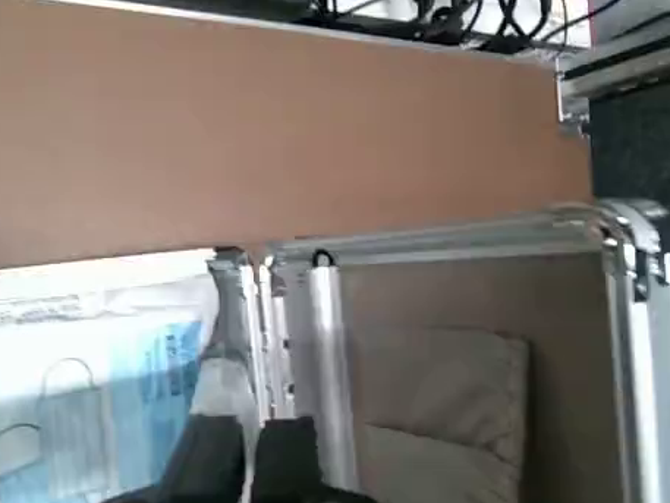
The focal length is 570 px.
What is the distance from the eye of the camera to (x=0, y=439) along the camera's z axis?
0.22 metres

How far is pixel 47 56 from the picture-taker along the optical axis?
0.33 m

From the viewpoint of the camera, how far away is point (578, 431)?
180mm

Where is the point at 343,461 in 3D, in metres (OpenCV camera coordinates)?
(0.004, 0.102, 0.273)

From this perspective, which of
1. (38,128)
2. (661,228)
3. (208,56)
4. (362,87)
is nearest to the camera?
(661,228)

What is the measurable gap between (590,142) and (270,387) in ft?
1.69

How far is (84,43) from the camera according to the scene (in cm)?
33.8

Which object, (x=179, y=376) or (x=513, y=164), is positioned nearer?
(x=179, y=376)

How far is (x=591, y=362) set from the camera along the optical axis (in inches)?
6.93

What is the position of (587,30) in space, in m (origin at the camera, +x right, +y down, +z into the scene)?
(0.263, -0.232, 0.623)

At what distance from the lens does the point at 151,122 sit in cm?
35.9

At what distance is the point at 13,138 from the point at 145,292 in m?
0.14

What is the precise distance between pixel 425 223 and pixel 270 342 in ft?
0.85

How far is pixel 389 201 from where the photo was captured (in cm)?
47.0

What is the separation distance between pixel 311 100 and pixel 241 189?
0.09 metres

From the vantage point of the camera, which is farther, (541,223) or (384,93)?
(384,93)

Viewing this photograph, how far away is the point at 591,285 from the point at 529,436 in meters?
0.06

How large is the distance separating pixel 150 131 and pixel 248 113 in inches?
2.91

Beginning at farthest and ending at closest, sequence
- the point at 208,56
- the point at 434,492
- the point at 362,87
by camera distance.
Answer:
the point at 362,87, the point at 208,56, the point at 434,492

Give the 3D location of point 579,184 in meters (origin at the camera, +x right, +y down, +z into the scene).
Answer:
(0.257, -0.071, 0.623)

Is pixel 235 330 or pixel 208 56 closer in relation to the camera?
pixel 235 330

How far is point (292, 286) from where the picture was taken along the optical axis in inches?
10.57

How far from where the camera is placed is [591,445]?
0.18 metres
